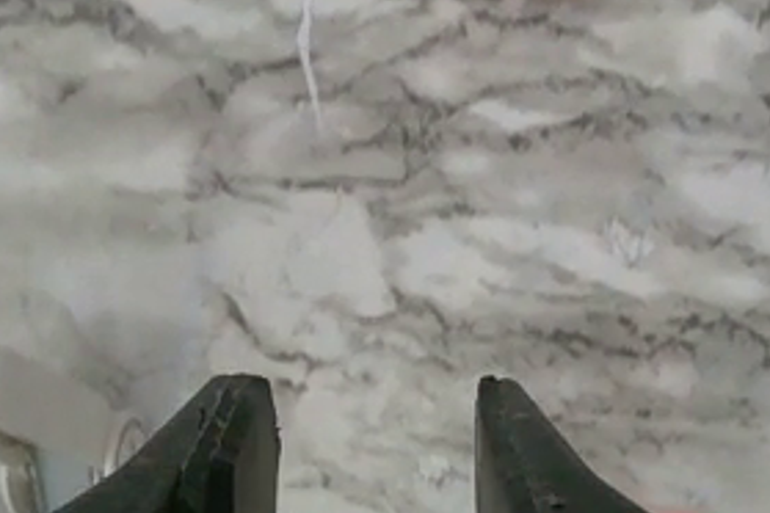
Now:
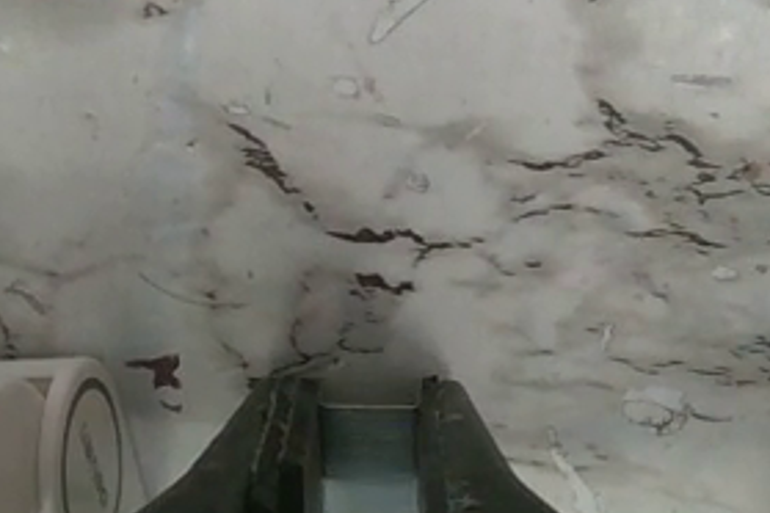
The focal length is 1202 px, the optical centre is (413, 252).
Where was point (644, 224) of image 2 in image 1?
[418, 355]
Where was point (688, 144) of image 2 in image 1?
[436, 312]
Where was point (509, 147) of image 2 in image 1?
[351, 311]
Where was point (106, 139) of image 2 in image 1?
[164, 300]
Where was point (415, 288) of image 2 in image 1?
[307, 388]
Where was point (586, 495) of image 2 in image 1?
out of view
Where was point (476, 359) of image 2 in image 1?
[338, 434]
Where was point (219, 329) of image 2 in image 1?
hidden
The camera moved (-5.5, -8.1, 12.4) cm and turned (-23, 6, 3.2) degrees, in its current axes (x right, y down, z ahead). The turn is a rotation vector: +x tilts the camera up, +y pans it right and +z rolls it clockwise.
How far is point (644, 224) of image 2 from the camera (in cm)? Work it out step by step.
Match in image 1: (418, 355)
Lens distortion: small
Corrected for the turn = (418, 355) rotated by (23, -6, -3.2) degrees = (279, -139)
Parallax in x = 279 - 644 = -365 px
Pixels from centre = 279 - 413 = -134 px
Depth = (focal length · move right - pixels from centre · move ahead) / parallax = (1202 · (-5.5) - (-134) · 12.4) / (-365) = (-6611 - (-1661.6)) / (-365) = -4949.4 / (-365) = 13.6 cm
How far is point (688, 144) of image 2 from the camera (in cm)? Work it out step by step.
Match in image 1: (436, 312)
Lens distortion: small
Corrected for the turn = (436, 312) rotated by (23, -6, -3.2) degrees = (295, -188)
Parallax in x = 295 - 688 = -393 px
Pixels from centre = 295 - 413 = -118 px
Depth = (focal length · move right - pixels from centre · move ahead) / parallax = (1202 · (-5.5) - (-118) · 12.4) / (-393) = (-6611 - (-1463.2)) / (-393) = -5147.8 / (-393) = 13.1 cm
